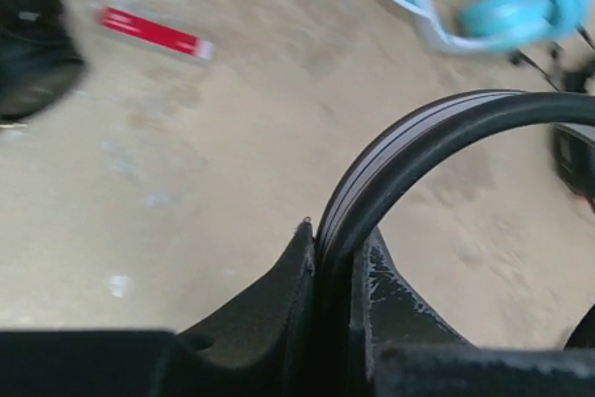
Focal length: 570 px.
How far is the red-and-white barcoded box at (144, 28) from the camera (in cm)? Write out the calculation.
Real span ≈ 7.7 cm
Endpoints: (102, 14), (212, 52)
Span in pixels = √((212 − 102)² + (52 − 14)²) = 116 px
Depth = focal length × real span / span in pixels = 570 × 7.7 / 116 = 37.8 cm
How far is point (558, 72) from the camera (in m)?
0.656
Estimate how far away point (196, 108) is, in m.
0.451
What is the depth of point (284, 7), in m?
0.482
